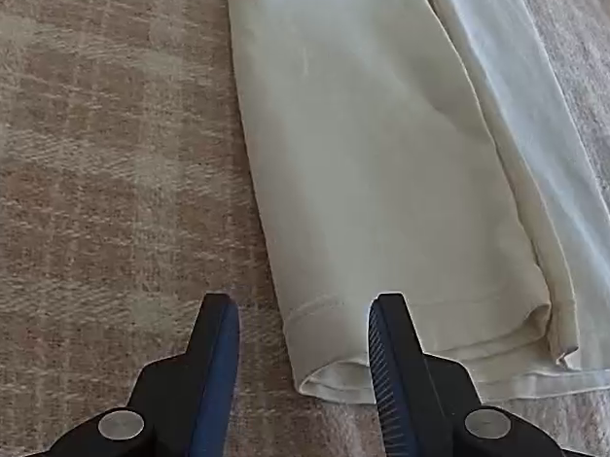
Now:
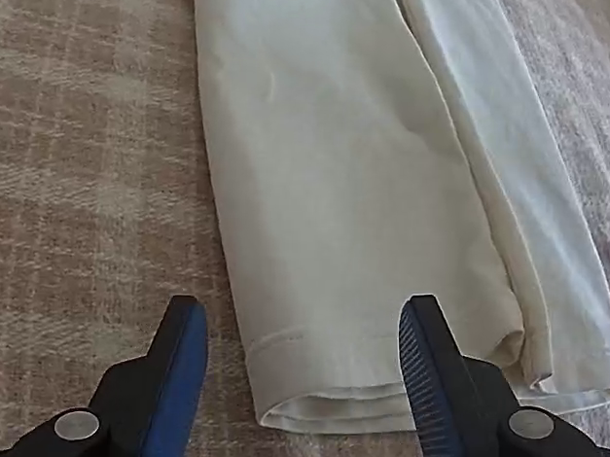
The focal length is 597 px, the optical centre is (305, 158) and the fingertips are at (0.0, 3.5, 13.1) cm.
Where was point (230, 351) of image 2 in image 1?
[267, 321]
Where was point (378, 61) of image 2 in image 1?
[405, 43]
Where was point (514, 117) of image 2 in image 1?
[536, 101]
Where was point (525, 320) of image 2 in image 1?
[552, 295]
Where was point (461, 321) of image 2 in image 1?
[489, 299]
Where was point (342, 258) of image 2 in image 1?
[375, 230]
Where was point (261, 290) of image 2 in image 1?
[297, 260]
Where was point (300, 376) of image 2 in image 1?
[336, 343]
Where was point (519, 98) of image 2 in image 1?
[540, 84]
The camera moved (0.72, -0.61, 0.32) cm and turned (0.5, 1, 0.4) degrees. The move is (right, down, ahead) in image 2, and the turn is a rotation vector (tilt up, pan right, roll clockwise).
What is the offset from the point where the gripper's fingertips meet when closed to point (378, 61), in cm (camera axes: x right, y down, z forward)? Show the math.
Same point in image 1: (405, 43)
Lens distortion: too large to triangulate
Depth by eye ≈ 23.9 cm
Right of the camera = (x − centre x) × depth / focal length = (378 − 305) × 23.9 / 597 = 2.9 cm
Down from the camera = (y − centre y) × depth / focal length = (61 − 158) × 23.9 / 597 = -3.9 cm
Offset = (right, down, depth) − fingertips = (2.9, -3.9, 23.9) − (0.0, 3.5, 13.1) = (2.9, -7.4, 10.8) cm
Would the fingertips close on that exact spot? no
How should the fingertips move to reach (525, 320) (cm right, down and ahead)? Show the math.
Same point in image 1: (552, 295)
Lens distortion: large, but it has little effect on this depth
Corrected for the turn = (552, 295) rotated by (-0.5, -1, -0.4) degrees = (541, 298)
Disparity in y = 298 − 320 = -22 px
Pixels from centre = 298 − 158 = 140 px
Depth = (focal length × move down − pixels from centre × move ahead) / disparity = (597 × (-0.61) − 140 × 0.32) / (-22) = (-364.17 − 44.8) / (-22) = -408.97 / (-22) = 18.6 cm
Right of the camera ≈ 7.4 cm
Down from the camera ≈ 5.5 cm
Offset = (right, down, depth) − fingertips = (7.4, 5.5, 18.6) − (0.0, 3.5, 13.1) = (7.4, 2.0, 5.5) cm
Would the fingertips close on that exact spot? no
